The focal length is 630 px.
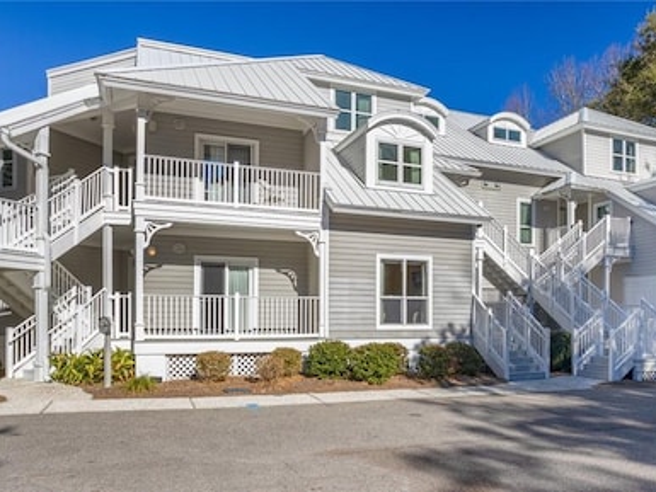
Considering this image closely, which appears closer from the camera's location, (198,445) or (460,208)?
(198,445)

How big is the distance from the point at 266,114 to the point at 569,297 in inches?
352

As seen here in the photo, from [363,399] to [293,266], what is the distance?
17.1 ft

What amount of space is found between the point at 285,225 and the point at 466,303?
5.13 m

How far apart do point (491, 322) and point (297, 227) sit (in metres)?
5.22

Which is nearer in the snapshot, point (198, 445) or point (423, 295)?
point (198, 445)

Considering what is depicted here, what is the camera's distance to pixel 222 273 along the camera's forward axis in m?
15.8

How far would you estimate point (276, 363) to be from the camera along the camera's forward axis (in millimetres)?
13352

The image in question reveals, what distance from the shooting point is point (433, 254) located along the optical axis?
1586 cm

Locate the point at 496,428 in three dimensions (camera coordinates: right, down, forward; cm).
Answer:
(248, 268, 912)

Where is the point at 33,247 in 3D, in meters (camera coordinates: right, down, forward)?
(-6.01, 0.03, 13.51)

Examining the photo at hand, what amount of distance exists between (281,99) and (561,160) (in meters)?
12.7

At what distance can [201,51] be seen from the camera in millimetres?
19250

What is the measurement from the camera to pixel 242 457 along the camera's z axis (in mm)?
7347

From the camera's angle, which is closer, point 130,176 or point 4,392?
point 4,392

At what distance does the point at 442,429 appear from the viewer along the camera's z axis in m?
8.99

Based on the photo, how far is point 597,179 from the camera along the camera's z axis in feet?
71.7

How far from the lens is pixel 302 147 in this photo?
16.7 metres

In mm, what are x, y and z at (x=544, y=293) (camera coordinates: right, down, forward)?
(5949, 1313, 16972)

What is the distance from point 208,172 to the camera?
15.2 m

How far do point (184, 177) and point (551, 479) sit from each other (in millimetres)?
11150

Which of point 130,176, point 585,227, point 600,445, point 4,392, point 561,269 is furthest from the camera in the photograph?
point 585,227

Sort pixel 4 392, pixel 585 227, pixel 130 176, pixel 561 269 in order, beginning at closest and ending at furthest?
pixel 4 392 → pixel 130 176 → pixel 561 269 → pixel 585 227
